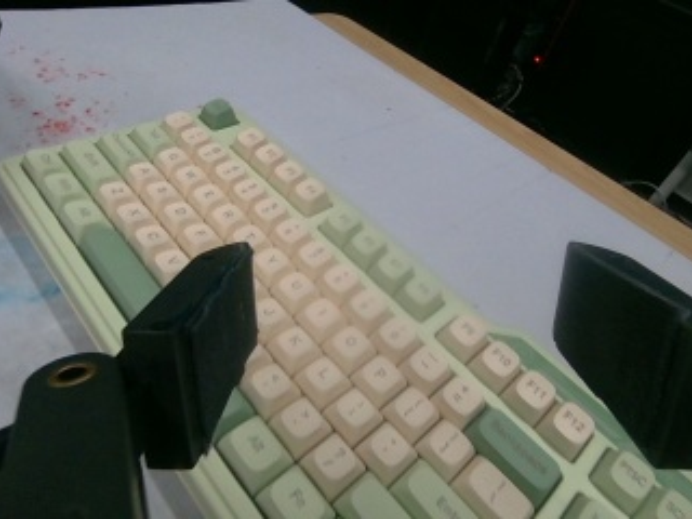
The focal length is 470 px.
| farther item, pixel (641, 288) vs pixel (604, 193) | pixel (604, 193) |
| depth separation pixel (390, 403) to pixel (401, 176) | 6.8 inches |
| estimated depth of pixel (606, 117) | 61.0 inches |
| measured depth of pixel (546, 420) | 7.4 inches |
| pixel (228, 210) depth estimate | 9.7 inches |
